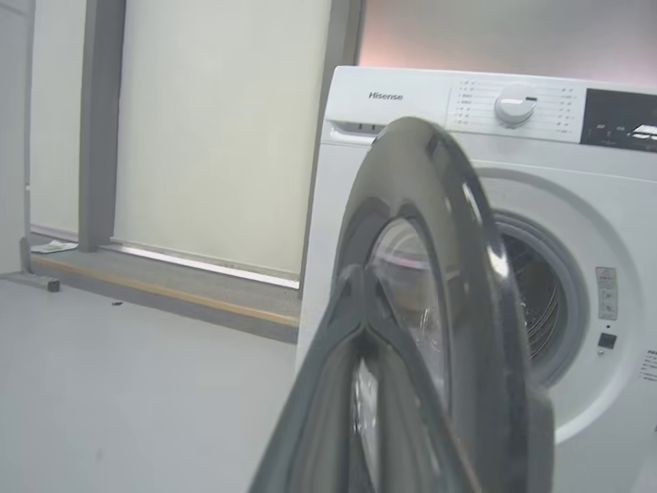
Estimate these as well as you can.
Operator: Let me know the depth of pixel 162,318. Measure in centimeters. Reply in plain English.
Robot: 154.5 centimeters.
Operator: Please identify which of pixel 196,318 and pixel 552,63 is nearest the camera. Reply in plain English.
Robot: Pixel 552,63 is nearer.
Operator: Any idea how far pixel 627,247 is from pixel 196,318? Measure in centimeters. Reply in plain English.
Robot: About 153.1 centimeters apart.
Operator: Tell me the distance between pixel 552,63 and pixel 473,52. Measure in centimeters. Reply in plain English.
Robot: 27.5 centimeters or so.
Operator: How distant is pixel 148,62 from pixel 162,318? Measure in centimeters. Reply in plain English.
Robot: Somewhere around 121.9 centimeters.
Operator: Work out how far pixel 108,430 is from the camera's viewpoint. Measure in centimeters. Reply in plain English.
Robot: Maybe 87.9 centimeters.
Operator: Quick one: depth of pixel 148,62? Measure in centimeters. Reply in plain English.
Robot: Its depth is about 170.3 centimeters.
